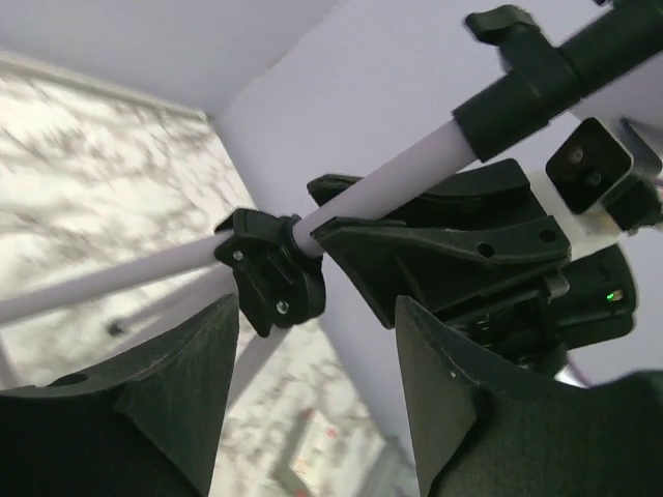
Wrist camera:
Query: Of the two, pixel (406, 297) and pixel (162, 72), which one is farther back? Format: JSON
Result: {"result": "pixel (162, 72)"}
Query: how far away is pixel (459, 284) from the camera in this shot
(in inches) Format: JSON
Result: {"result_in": 8.1}
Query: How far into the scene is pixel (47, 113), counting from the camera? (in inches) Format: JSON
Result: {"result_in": 19.7}
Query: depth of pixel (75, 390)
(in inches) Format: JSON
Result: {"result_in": 2.5}
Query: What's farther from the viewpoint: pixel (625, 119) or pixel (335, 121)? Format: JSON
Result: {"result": "pixel (335, 121)"}
